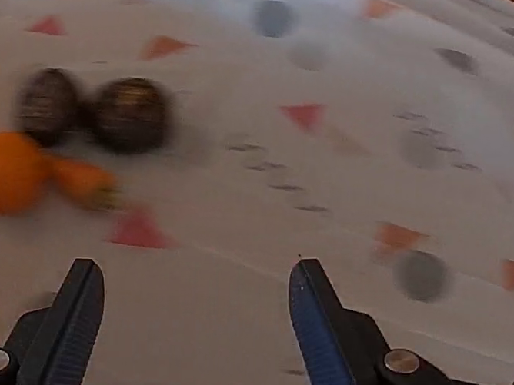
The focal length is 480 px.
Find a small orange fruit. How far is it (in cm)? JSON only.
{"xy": [11, 170], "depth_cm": 20.6}
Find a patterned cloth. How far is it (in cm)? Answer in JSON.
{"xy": [485, 188], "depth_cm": 25.8}
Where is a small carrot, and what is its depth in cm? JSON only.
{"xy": [88, 184], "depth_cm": 22.1}
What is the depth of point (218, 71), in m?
0.300
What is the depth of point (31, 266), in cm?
21.1
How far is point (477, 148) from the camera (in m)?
0.274
